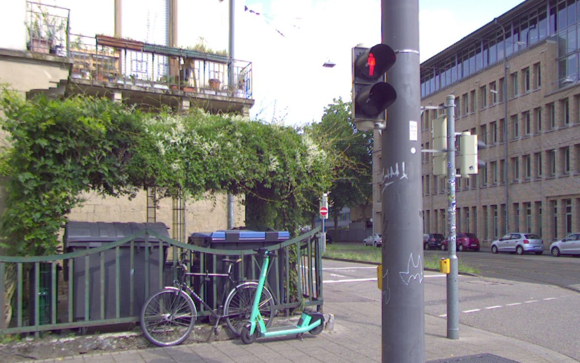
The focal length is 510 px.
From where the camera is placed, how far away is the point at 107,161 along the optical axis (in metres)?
6.56

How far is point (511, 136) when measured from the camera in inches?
1627

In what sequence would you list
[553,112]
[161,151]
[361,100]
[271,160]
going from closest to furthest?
[361,100]
[161,151]
[271,160]
[553,112]

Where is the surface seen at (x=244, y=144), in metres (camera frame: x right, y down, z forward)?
(-0.67, -0.52, 7.43)

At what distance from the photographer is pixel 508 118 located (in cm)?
4157

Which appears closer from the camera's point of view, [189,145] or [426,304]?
[189,145]

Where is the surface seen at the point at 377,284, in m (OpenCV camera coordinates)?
(2.56, 2.90, 14.68)

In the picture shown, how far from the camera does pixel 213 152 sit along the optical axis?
7133 millimetres

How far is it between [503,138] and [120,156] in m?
40.9

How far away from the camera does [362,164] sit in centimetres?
6744

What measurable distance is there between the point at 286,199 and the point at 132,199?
5.23 m

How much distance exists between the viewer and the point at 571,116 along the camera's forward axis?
35613mm

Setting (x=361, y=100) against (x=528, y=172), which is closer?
(x=361, y=100)

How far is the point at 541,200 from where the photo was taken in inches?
1514

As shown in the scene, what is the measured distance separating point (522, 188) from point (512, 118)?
5.59 m

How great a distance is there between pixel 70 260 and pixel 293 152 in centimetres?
341

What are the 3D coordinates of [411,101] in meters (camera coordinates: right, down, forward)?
(0.92, -0.59, 3.97)

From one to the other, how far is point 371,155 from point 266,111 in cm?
6448

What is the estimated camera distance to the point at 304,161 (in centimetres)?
758

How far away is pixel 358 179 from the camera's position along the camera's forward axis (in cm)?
7035

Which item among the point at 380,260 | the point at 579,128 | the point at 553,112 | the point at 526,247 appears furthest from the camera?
the point at 553,112

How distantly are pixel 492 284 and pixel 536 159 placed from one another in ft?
92.4

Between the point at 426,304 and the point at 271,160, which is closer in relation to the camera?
the point at 271,160
